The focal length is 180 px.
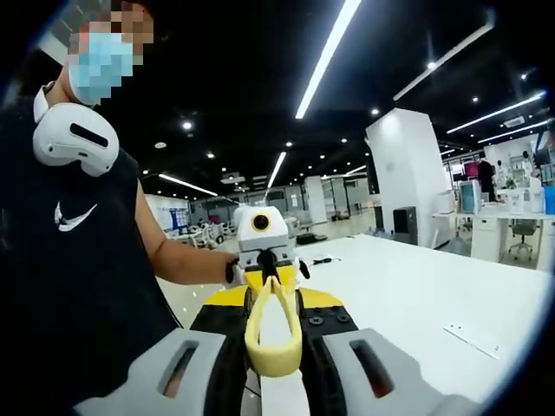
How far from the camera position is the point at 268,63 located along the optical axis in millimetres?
1650

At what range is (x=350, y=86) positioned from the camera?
206.2 centimetres

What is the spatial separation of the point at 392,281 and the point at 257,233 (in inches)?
33.26

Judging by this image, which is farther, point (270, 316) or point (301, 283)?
point (301, 283)

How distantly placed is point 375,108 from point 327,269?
293.5cm

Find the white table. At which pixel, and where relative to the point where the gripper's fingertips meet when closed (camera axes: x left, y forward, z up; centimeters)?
[416, 294], offset (-59.9, 41.9, -31.3)

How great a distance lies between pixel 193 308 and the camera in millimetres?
2268

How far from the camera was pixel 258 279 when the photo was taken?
185 mm

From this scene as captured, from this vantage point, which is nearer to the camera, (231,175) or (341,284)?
(341,284)

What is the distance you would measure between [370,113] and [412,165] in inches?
49.60

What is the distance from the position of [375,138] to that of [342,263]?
2.92 metres

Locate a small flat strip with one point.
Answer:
(473, 340)

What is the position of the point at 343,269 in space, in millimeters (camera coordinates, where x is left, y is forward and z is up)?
(-438, 1061, -389)

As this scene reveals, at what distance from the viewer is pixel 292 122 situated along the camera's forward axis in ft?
10.10

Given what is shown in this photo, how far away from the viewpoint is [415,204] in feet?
7.45

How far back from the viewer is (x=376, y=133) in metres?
2.92

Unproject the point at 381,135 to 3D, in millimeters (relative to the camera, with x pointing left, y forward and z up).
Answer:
(-1988, 2816, 1369)

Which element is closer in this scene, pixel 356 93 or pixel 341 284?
pixel 341 284

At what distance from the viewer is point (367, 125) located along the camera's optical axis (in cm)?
318.2
